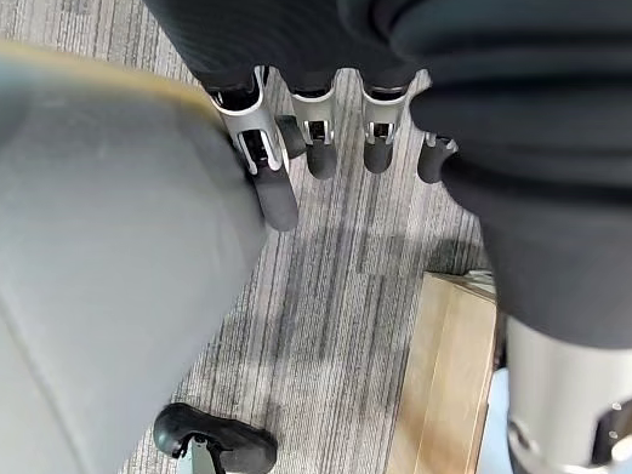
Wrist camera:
Input: Is point x=322, y=473 or is point x=201, y=468 the farther one from the camera? Answer in a sentence.
Output: Point x=322, y=473 sits farther back.
Input: Depth to point x=296, y=268, please. Answer in a sentence.
Output: Point x=296, y=268 sits about 21.6 inches away.
Input: Give me the range from the camera to point x=151, y=39. Tell me briefly.
Output: Around 20.8 inches.
Input: How far away from the viewer does point x=297, y=395 sit? Answer in a sentence.
Output: Its depth is about 22.6 inches.
